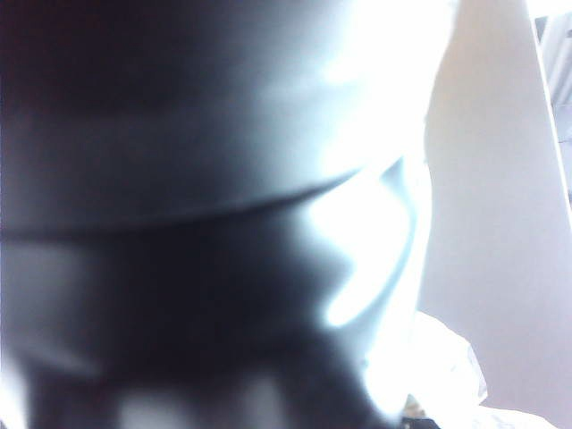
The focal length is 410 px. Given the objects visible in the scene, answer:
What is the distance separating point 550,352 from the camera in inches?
18.54

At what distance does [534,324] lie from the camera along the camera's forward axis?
1.584 feet

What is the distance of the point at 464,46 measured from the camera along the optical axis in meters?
0.562

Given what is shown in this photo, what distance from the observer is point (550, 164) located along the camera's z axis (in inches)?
19.55

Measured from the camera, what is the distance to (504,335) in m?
0.492
